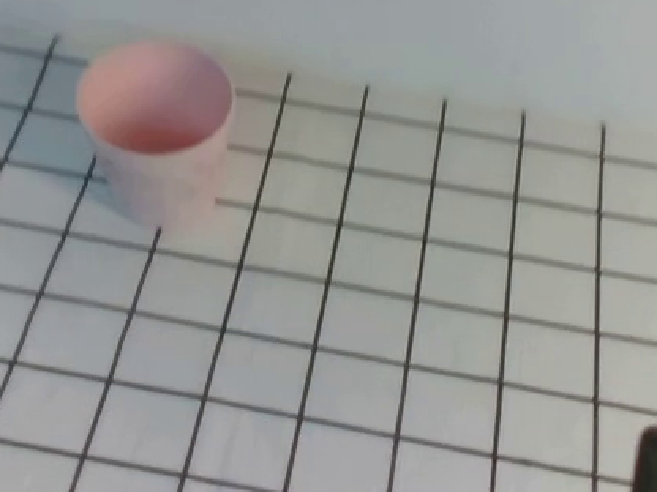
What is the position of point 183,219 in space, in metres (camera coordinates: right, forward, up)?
(-0.077, 0.504, 0.014)

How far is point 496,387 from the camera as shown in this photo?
19.03 inches

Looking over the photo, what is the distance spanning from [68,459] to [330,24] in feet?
0.911

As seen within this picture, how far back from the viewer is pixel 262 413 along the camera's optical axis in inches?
18.32

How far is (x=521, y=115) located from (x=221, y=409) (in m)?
0.252

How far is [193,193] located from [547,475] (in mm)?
222

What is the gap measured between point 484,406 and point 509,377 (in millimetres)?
21

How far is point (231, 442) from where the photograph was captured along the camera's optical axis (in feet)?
1.500

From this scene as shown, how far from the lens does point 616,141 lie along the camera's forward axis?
56.4 cm

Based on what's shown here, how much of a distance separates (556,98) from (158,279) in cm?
25.6

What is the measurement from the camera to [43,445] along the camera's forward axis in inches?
17.68

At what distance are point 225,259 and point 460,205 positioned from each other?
13.6 cm

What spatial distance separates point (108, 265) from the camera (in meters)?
0.499

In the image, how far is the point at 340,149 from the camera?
54.8 centimetres

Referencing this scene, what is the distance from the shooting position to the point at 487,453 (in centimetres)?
46.6

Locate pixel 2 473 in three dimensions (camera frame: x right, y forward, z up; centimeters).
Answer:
(-15.0, 44.1, -10.5)

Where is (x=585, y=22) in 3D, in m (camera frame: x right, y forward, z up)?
(0.137, 0.513, 0.120)

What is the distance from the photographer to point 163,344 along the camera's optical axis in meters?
0.479
